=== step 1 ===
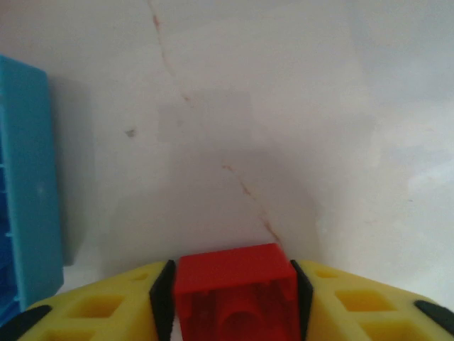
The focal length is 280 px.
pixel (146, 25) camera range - 8 centimetres
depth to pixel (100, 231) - 9 centimetres
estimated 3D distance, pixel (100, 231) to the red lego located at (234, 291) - 5 centimetres
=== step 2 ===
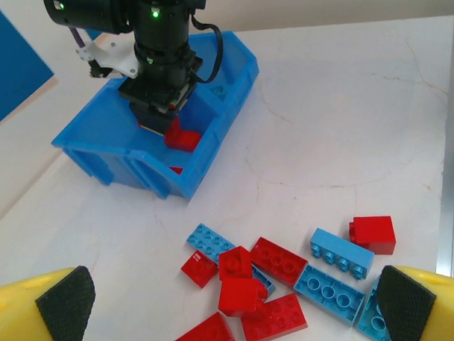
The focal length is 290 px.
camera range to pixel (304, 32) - 67 centimetres
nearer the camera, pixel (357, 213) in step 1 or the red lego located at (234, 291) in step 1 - the red lego located at (234, 291) in step 1
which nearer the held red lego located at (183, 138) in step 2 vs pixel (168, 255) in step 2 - pixel (168, 255) in step 2
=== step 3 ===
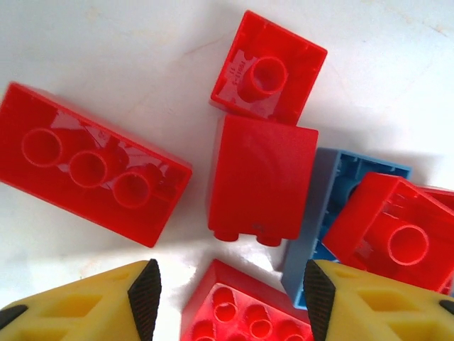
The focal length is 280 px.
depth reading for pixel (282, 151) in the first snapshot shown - 9 centimetres
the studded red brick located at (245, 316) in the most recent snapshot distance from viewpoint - 11 centimetres
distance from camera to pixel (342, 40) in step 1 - 9 centimetres
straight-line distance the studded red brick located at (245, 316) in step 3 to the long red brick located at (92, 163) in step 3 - 8 centimetres
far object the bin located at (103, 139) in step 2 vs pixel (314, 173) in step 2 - the bin located at (103, 139) in step 2
